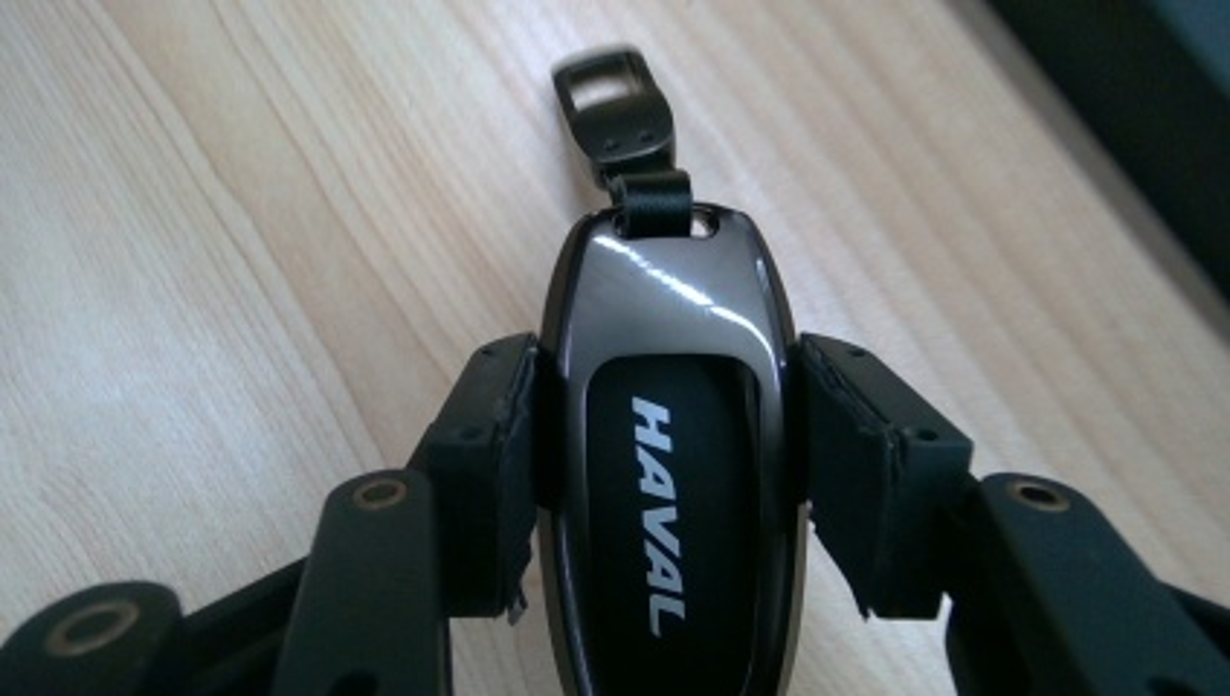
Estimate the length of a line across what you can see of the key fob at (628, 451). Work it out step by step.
True size ≈ 3.3 cm
Opposite edges: (541, 454), (785, 448)
Apparent size = √((785 − 541)² + (454 − 448)²) = 244 px
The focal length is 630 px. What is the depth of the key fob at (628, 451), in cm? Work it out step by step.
Depth = focal length × true size / apparent size = 630 × 3.3 / 244 = 8.5 cm
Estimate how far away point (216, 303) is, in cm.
14.0
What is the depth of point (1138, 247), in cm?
14.6
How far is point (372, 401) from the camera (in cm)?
13.8
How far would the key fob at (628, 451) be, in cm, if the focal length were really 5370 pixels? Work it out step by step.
Depth = focal length × true size / apparent size = 5370 × 3.3 / 244 = 72.6 cm
